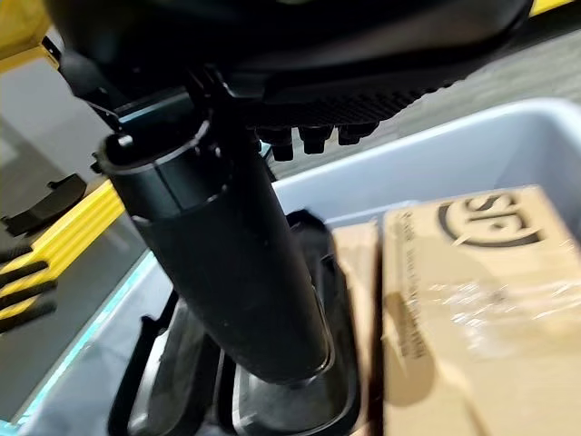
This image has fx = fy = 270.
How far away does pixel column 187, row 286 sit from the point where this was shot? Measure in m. Maybe 0.064 meters.
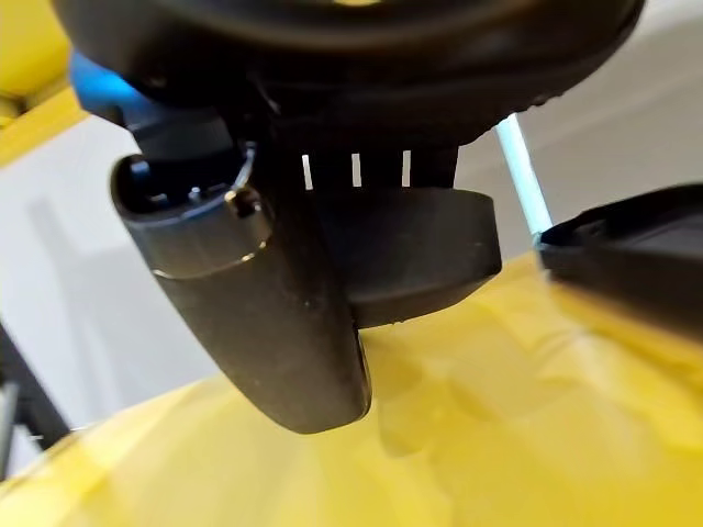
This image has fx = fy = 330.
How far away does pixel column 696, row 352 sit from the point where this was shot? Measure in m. Maybe 0.125 meters.
